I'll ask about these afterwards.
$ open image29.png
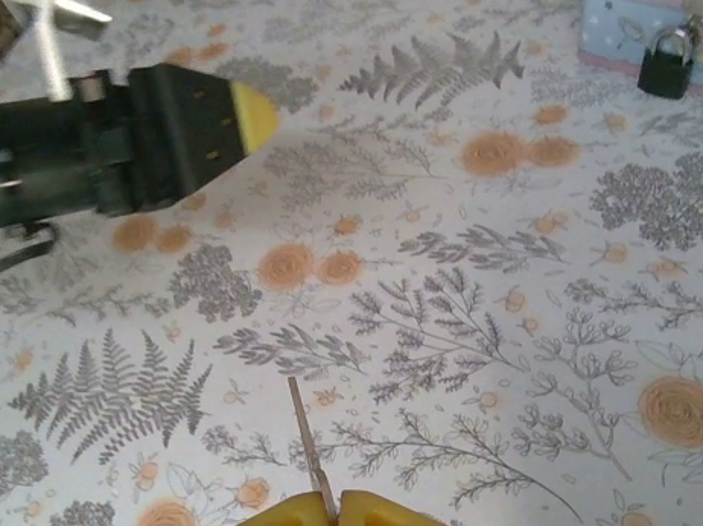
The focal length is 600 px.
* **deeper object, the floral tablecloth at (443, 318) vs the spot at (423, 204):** The spot at (423, 204)
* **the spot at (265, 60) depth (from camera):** 592 millimetres
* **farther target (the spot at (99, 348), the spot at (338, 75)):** The spot at (338, 75)
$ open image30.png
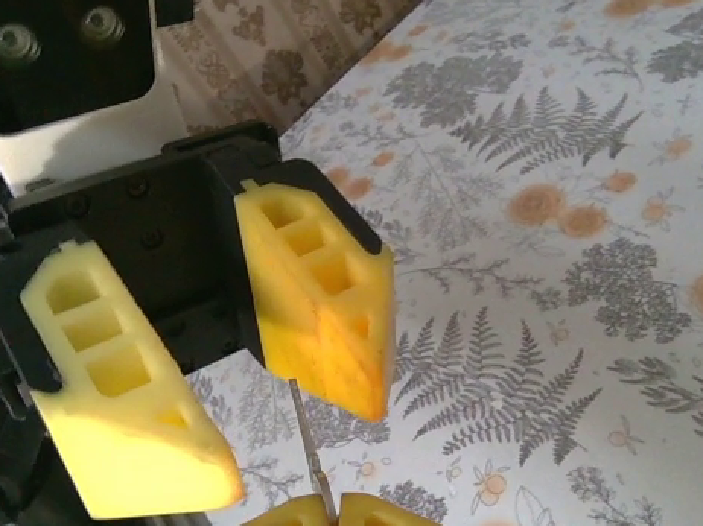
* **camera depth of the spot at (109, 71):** 138 millimetres
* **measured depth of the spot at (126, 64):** 140 millimetres
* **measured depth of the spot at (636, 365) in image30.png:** 327 millimetres
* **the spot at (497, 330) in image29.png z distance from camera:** 362 millimetres
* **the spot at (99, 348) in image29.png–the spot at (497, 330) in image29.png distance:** 280 millimetres
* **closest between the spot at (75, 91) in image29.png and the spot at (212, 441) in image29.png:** The spot at (75, 91) in image29.png
